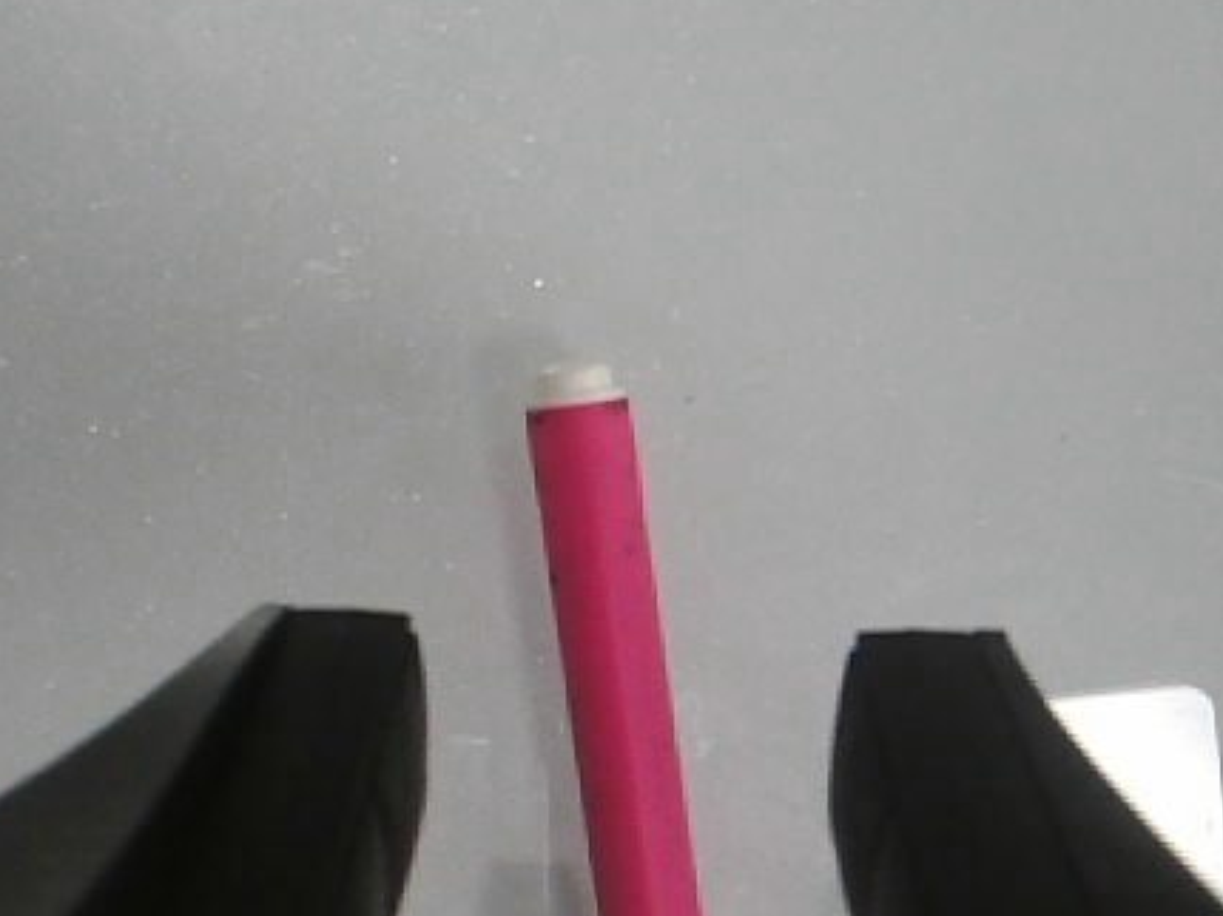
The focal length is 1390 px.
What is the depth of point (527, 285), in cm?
21.9
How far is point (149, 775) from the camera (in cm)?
8.6
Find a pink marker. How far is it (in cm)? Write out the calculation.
Pixel: (584, 459)
Endpoints: (579, 763), (675, 749)
Apparent size = √((675 − 579)² + (763 − 749)²) = 97 px
Physical size ≈ 1.4 cm
Depth = focal length × physical size / apparent size = 1390 × 1.4 / 97 = 20.1 cm
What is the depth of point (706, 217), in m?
0.222
